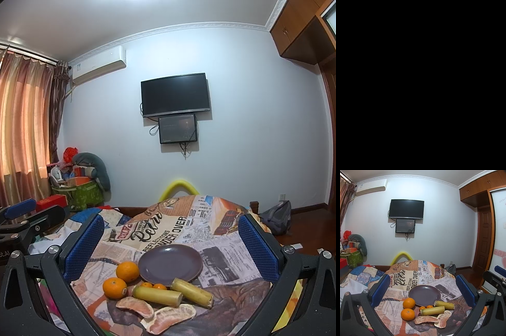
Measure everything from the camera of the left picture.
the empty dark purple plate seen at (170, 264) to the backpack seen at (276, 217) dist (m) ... 1.35
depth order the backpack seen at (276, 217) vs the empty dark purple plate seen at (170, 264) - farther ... backpack
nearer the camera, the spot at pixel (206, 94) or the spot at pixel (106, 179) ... spot at pixel (206, 94)
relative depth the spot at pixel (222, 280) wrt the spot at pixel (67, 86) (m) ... -1.57
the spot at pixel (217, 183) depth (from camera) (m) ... 1.70
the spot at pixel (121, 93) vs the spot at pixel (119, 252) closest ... spot at pixel (119, 252)
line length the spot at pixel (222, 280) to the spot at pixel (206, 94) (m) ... 1.61
